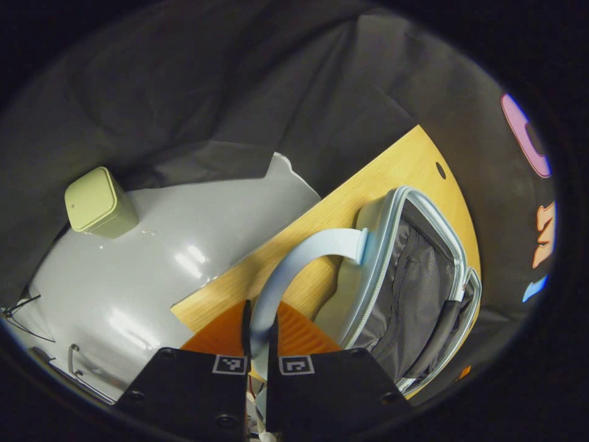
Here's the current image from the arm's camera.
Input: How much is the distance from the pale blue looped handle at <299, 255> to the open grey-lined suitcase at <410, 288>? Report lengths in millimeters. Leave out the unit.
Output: 146
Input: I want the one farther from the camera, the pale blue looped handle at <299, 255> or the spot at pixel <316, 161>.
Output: spot at pixel <316, 161>
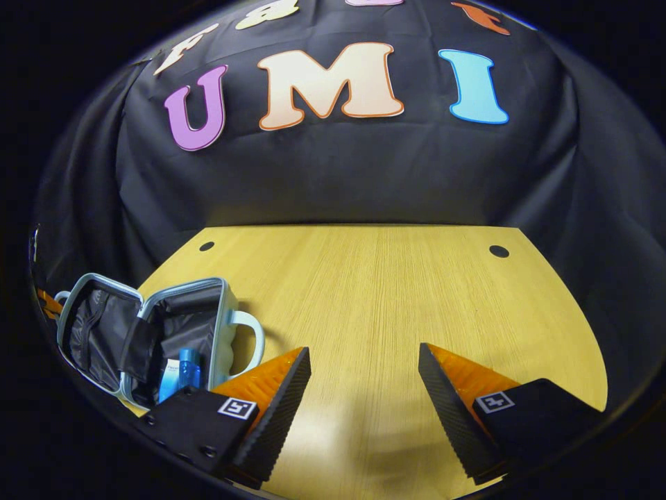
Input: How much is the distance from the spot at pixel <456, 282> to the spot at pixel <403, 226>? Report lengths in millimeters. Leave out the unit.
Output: 268
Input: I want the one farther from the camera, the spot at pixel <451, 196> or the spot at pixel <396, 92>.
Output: spot at pixel <451, 196>
